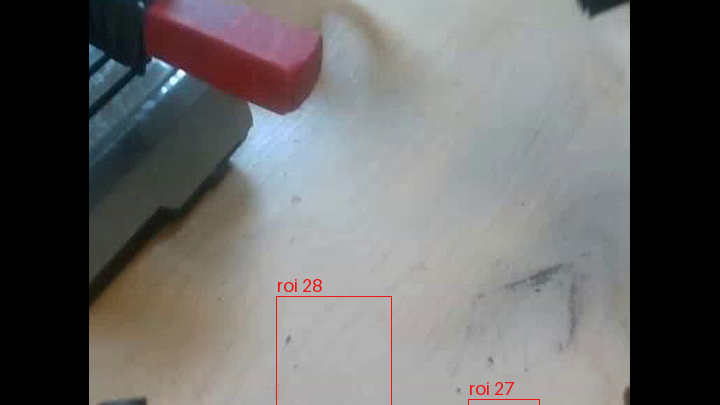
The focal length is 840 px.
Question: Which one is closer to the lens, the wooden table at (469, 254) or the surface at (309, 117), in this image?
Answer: wooden table at (469, 254)

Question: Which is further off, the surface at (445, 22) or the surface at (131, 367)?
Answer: surface at (445, 22)

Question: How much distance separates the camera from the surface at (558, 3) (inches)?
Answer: 22.2

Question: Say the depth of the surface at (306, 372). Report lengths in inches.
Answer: 13.3

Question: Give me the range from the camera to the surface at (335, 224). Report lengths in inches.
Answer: 15.7

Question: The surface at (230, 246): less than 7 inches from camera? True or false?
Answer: False.

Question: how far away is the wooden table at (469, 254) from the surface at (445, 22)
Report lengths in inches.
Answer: 7.7

